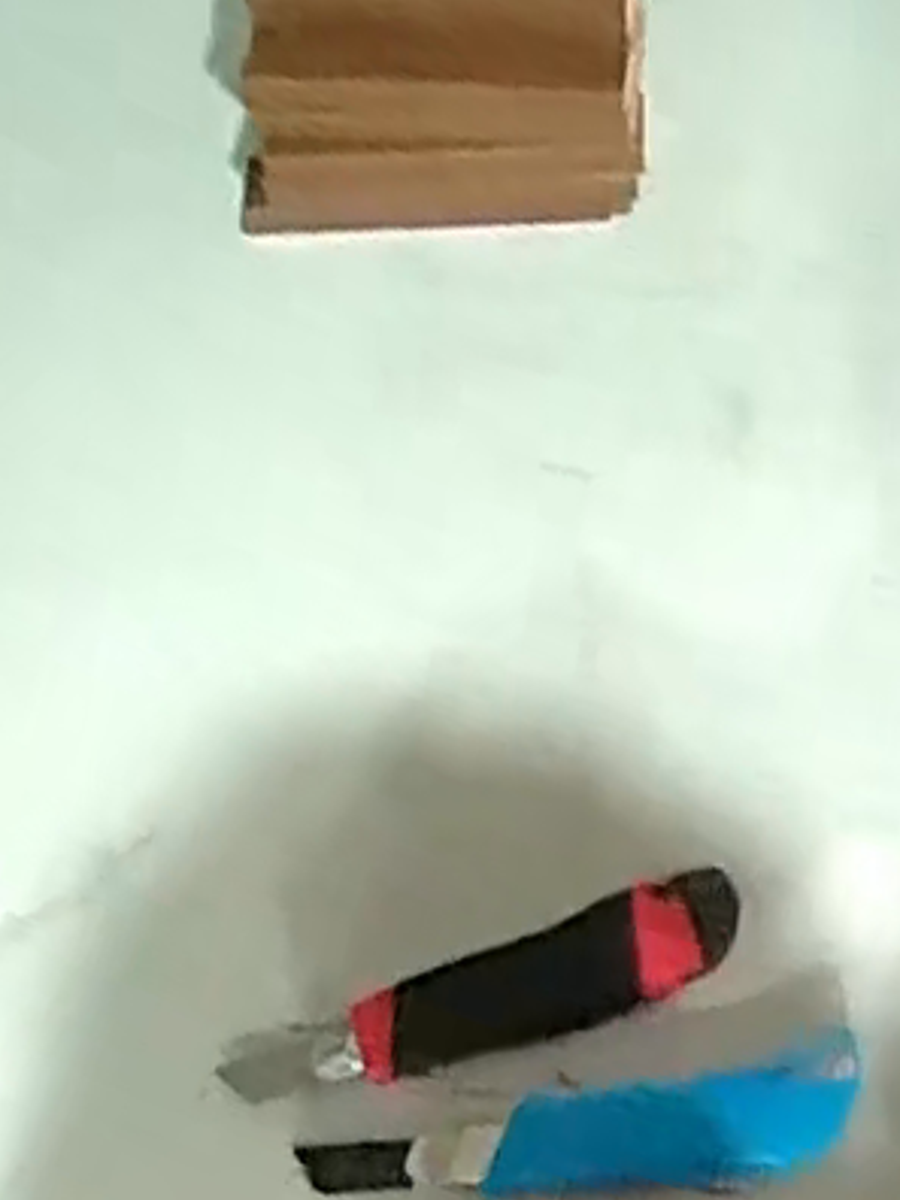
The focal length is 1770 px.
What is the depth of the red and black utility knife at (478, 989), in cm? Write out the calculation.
Edge pixels: (241, 1099), (741, 903)
Real span across the view ≈ 18.4 cm
Span in the image = √((741 - 241)² + (1099 - 903)²) = 537 px
Distance from the camera = focal length · real span / span in the image = 1770 · 18.4 / 537 = 60.6 cm
